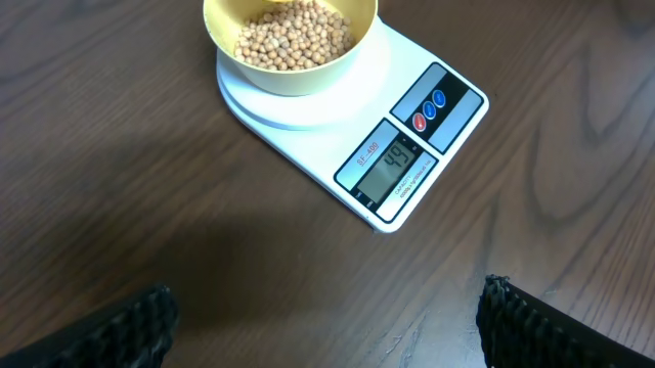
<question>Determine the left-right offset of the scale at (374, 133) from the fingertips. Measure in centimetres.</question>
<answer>3.5 centimetres right</answer>
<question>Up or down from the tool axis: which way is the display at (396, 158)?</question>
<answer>Down</answer>
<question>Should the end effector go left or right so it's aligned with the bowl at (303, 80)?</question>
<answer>Left</answer>
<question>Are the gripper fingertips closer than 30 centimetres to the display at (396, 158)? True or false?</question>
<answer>True</answer>
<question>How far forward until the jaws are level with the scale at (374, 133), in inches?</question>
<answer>Approx. 7.1 inches</answer>
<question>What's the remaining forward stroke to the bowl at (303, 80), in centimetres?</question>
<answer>Approx. 15.7 centimetres</answer>
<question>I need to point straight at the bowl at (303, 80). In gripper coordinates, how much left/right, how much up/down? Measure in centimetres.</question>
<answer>1.7 centimetres left; 3.8 centimetres up</answer>
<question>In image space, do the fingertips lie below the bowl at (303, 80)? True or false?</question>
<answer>True</answer>
